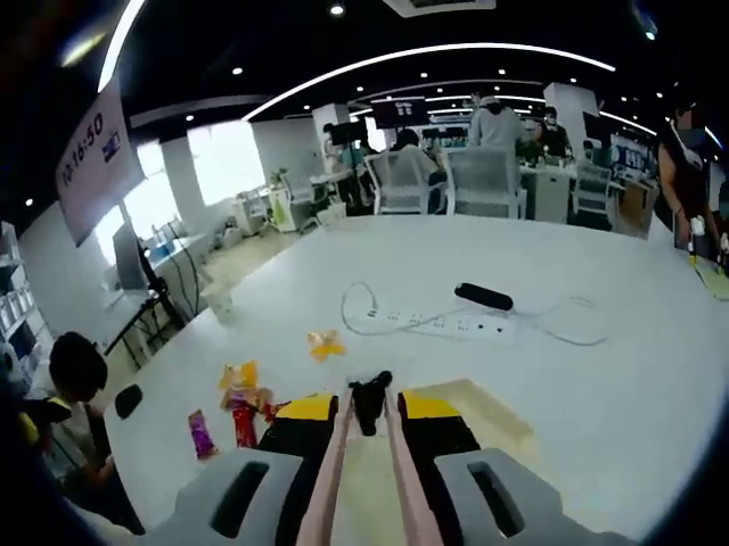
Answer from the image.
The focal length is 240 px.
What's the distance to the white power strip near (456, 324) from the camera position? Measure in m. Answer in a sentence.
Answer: The white power strip near (456, 324) sits 0.385 m from the camera.
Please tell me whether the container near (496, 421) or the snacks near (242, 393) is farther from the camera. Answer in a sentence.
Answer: Between the container near (496, 421) and the snacks near (242, 393), the more distant from the lens is the snacks.
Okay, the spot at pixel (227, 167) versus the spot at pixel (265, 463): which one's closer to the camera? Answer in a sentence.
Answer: Depth-wise, of the spot at pixel (227, 167) and the spot at pixel (265, 463), the nearer is the spot at pixel (265, 463).
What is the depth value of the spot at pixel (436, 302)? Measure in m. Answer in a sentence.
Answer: Seen from the camera, the spot at pixel (436, 302) lies at a depth of 0.448 m.
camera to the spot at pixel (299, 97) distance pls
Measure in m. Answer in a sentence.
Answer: The distance between the lens and the spot at pixel (299, 97) is 4.072 m.
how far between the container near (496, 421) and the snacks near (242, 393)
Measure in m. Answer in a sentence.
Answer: The container near (496, 421) and the snacks near (242, 393) sit about 0.356 m from each other.
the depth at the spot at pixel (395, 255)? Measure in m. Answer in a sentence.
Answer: The camera is separated from the spot at pixel (395, 255) by 0.655 m.
